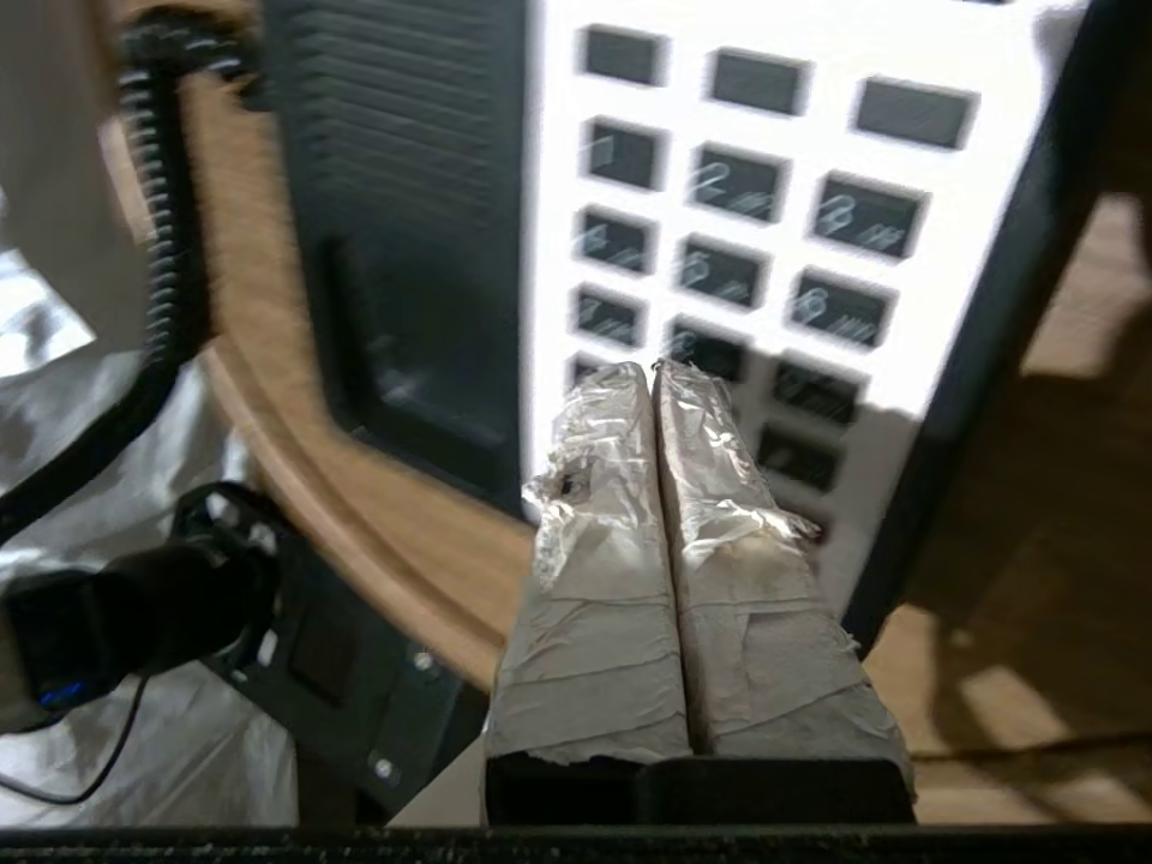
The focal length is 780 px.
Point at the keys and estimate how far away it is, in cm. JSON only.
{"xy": [735, 179], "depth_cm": 12.4}
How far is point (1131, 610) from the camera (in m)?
0.160
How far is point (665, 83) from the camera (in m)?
0.123
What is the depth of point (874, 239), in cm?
11.6
